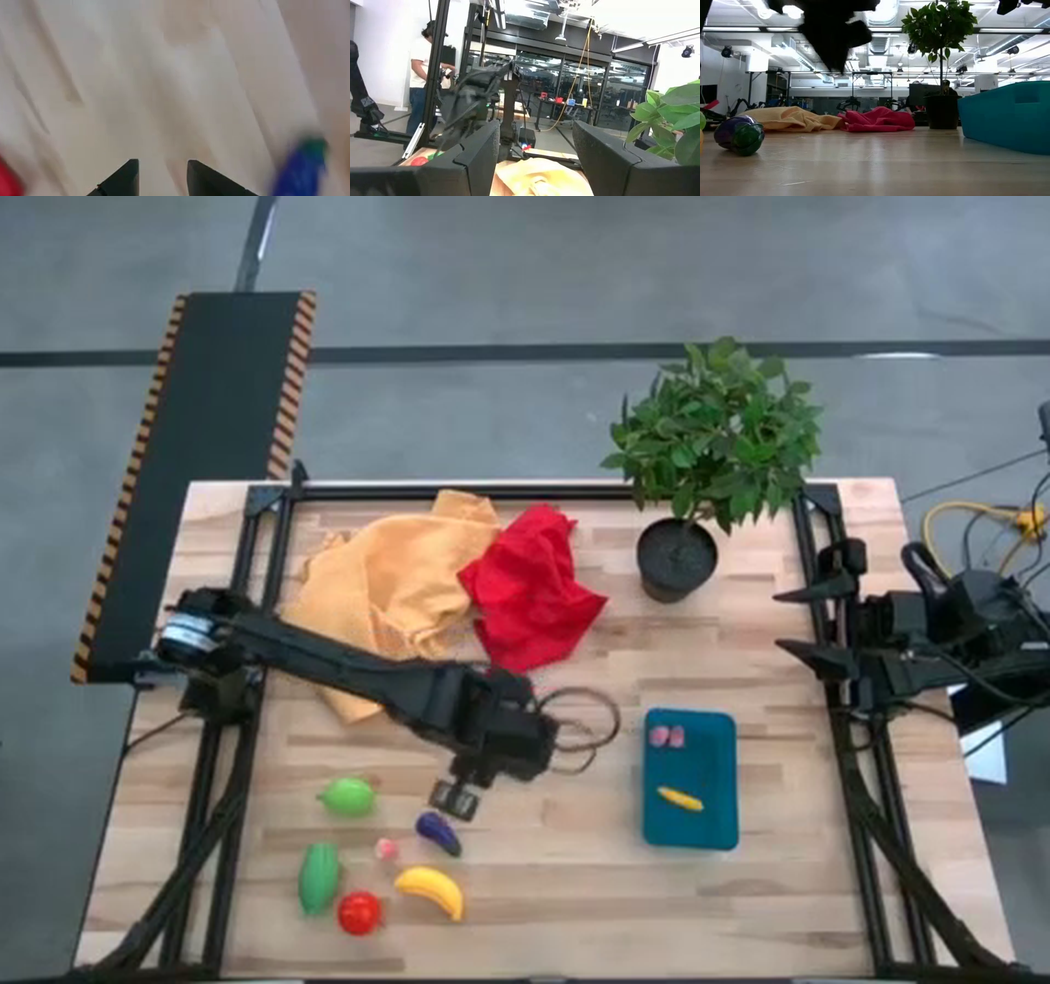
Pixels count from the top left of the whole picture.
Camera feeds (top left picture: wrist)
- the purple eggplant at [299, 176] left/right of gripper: Right.
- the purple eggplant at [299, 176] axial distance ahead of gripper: 6.1 cm.
